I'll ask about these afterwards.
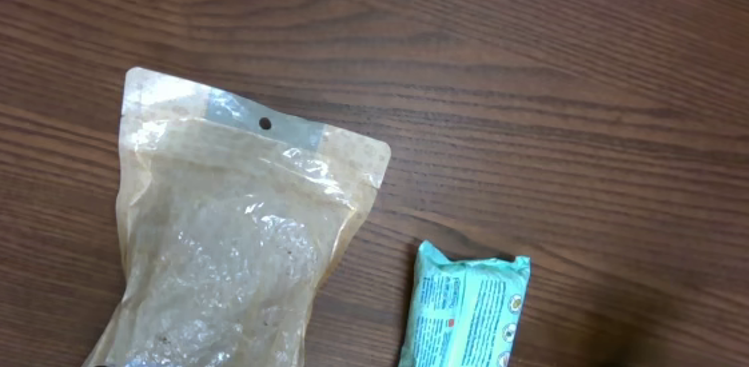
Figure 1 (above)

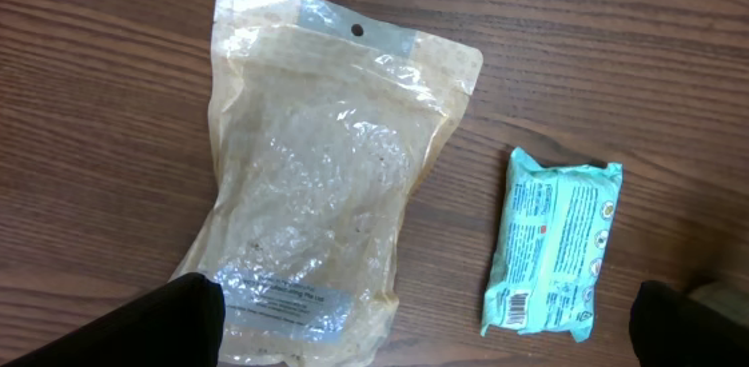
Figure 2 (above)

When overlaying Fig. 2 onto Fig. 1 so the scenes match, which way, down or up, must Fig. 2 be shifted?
down
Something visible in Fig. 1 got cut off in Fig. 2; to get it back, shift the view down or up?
up
